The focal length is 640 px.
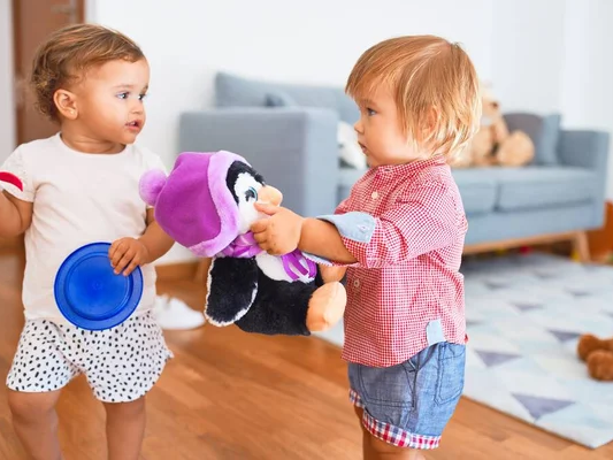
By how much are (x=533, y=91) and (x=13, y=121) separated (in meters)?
3.15

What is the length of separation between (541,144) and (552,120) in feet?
0.57

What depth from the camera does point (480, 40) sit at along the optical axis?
161 inches

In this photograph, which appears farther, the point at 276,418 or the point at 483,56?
the point at 483,56

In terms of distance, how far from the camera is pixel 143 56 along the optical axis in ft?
3.33

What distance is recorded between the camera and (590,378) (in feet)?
5.83

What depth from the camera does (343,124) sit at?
2792 millimetres

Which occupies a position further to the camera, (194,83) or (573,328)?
(194,83)

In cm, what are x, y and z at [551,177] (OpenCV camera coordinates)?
(122, -26, 320)

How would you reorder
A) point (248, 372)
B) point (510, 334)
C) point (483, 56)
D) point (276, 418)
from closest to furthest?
point (276, 418)
point (248, 372)
point (510, 334)
point (483, 56)

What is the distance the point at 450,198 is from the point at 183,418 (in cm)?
88

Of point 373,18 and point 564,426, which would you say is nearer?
point 564,426

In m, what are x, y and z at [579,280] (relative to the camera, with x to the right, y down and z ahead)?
(1.28, 0.24, 3.04)

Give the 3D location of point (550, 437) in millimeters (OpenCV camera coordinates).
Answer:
(539, 459, 1426)

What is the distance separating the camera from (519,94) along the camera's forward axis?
4252mm

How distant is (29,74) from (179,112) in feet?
5.48

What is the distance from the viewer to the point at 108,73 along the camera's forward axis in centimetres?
98

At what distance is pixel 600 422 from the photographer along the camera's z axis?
149 centimetres

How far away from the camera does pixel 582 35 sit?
401 centimetres

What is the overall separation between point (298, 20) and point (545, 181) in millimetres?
1430

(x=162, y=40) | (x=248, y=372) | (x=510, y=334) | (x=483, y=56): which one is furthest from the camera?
(x=483, y=56)

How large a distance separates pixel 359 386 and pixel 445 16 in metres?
3.26

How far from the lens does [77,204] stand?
39.3 inches
